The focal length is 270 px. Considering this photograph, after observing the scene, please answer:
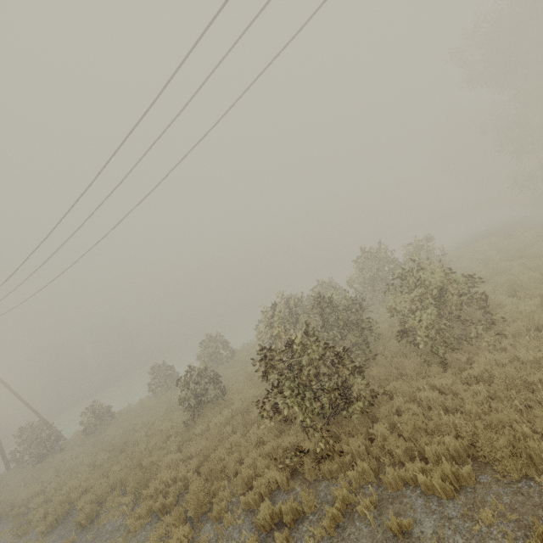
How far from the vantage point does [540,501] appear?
389cm

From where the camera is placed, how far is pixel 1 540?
35.6 feet

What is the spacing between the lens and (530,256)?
12328mm

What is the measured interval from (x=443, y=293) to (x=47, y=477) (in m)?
21.2

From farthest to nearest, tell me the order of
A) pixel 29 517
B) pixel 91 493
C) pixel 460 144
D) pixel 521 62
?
pixel 460 144, pixel 521 62, pixel 29 517, pixel 91 493

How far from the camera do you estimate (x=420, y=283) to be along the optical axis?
893cm

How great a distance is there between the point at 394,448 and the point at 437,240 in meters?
32.8

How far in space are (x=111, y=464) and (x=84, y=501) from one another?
3.30 metres

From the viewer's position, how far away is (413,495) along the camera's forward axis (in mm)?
4844

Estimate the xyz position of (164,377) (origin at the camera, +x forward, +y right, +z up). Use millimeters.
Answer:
(21766, -8604, -8468)

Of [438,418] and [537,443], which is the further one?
[438,418]

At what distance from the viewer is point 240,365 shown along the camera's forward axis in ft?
59.2

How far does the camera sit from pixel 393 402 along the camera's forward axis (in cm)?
781

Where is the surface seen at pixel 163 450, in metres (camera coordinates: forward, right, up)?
(11.16, -4.45, -7.38)

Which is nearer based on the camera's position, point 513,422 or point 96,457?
point 513,422

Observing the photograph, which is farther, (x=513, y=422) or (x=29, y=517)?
(x=29, y=517)

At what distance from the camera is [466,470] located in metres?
4.59

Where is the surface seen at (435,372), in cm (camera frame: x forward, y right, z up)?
(759, 459, -281)

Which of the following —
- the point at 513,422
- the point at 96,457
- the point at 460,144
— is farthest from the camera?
the point at 460,144

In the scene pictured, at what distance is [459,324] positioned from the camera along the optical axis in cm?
953
